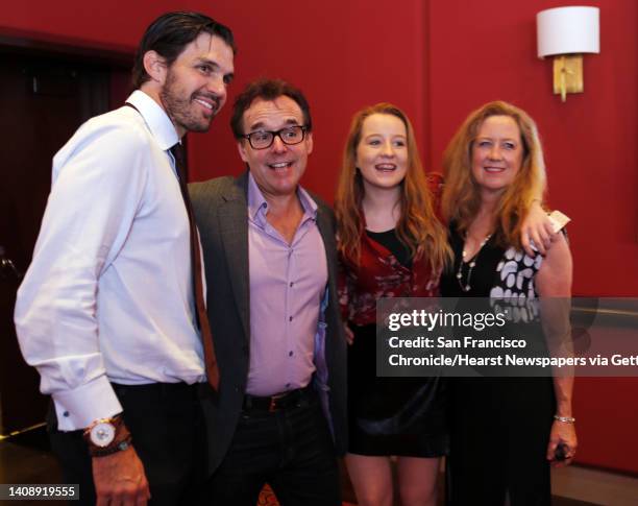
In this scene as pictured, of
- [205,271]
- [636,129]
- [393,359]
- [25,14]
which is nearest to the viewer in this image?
[205,271]

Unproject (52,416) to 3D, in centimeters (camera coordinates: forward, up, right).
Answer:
(144, -35, -57)

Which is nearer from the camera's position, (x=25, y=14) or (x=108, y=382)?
(x=108, y=382)

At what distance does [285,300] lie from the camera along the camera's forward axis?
1955 mm

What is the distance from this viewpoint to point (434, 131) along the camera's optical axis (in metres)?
3.59

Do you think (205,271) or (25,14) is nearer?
(205,271)

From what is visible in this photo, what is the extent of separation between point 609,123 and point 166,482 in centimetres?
258

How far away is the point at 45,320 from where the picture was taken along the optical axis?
1.28 meters

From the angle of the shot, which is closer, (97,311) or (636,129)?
(97,311)

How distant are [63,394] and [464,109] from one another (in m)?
2.73

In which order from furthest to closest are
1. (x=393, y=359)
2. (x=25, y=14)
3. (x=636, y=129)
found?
1. (x=25, y=14)
2. (x=636, y=129)
3. (x=393, y=359)

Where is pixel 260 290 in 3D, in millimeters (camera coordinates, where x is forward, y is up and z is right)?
(1925, -108, -169)

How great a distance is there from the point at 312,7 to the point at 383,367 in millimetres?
2593

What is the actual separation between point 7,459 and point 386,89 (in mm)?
3069

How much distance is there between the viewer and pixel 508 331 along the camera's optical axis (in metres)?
2.14

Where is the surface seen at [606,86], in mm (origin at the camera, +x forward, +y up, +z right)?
(3100, 772, 1329)

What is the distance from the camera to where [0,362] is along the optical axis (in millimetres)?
4086

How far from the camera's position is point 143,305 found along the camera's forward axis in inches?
56.9

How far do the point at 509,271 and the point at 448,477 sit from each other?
2.40 ft

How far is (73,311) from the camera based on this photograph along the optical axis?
1286 mm

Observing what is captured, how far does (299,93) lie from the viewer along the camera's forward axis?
2131mm

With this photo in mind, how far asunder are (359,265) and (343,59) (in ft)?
6.83

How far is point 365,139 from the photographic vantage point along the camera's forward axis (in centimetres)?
232
